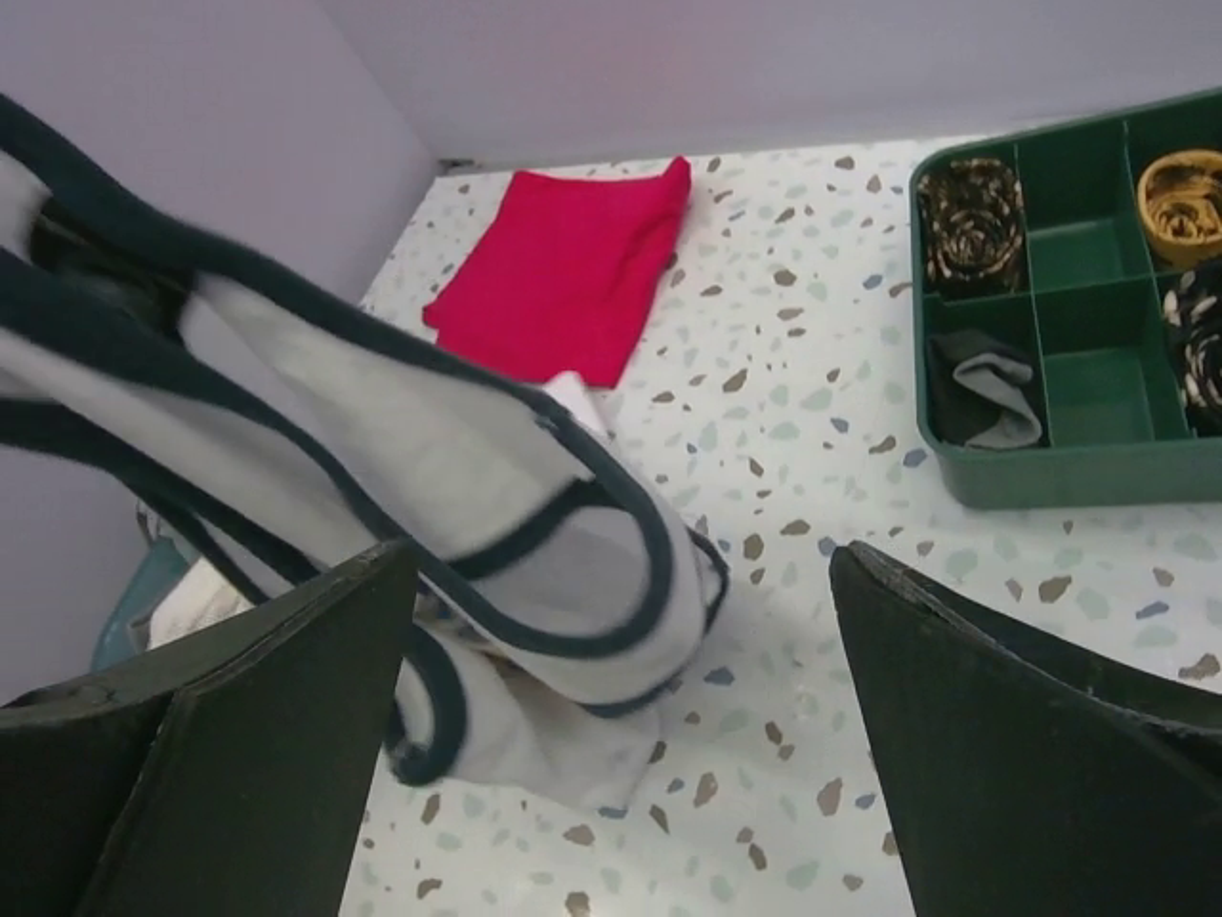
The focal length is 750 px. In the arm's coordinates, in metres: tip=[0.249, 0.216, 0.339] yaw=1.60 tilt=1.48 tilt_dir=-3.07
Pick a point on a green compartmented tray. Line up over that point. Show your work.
Green compartmented tray: at (1117, 447)
Where the gripper would land: (885, 818)
Error right in the picture ≈ 0.149 m
Error up in the picture ≈ 0.142 m
Picture right, in the arm's axes = (cos(yaw), sin(yaw)) = (cos(1.60), sin(1.60)) = (-0.029, 1.000)
Picture up, in the arm's axes = (-sin(yaw), cos(yaw)) = (-1.000, -0.029)
Move = error right × picture right + error up × picture up = 0.149 × (-0.029, 1.000) + 0.142 × (-1.000, -0.029) = (-0.146, 0.145) m
New position = tip + move = (0.249, 0.216) + (-0.146, 0.145) = (0.103, 0.361) m
Distance to move = √((-0.146)² + 0.145²) = 0.206 m
Lined up before the move (within 0.02 m)? 0.206 ≥ 0.02, so no
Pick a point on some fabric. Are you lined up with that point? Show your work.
Fabric: at (982, 381)
Where the gripper would land: (885, 818)
Error right in the picture ≈ 0.103 m
Error up in the picture ≈ 0.209 m
Picture right, in the arm's axes = (cos(yaw), sin(yaw)) = (cos(1.60), sin(1.60)) = (-0.029, 1.000)
Picture up, in the arm's axes = (-sin(yaw), cos(yaw)) = (-1.000, -0.029)
Move = error right × picture right + error up × picture up = 0.103 × (-0.029, 1.000) + 0.209 × (-1.000, -0.029) = (-0.212, 0.097) m
New position = tip + move = (0.249, 0.216) + (-0.212, 0.097) = (0.037, 0.313) m
Distance to move = √((-0.212)² + 0.097²) = 0.233 m
Lined up (within 0.02 m)? 0.233 ≥ 0.02, so no
